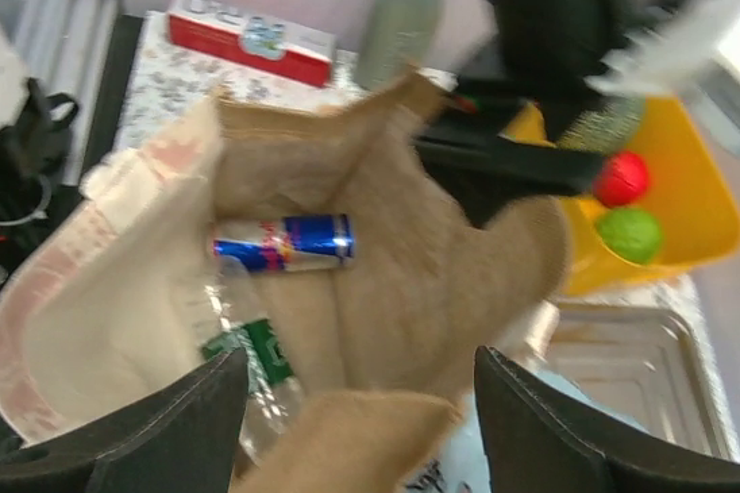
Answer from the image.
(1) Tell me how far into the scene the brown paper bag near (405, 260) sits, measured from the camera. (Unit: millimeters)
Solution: 480 mm
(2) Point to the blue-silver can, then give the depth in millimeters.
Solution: (284, 243), 481 mm
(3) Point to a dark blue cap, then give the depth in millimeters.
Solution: no dark blue cap in this image
